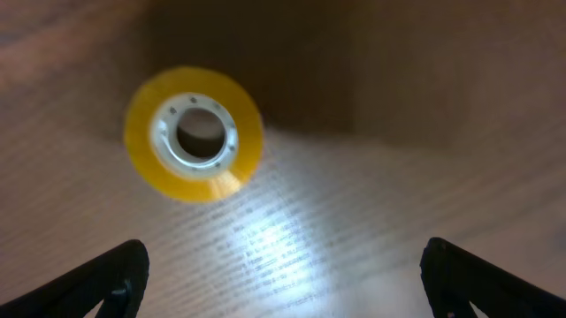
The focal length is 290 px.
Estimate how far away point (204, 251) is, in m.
0.15
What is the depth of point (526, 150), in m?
0.14
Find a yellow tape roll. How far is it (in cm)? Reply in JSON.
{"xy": [193, 179], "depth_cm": 12.1}
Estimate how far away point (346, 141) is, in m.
0.14
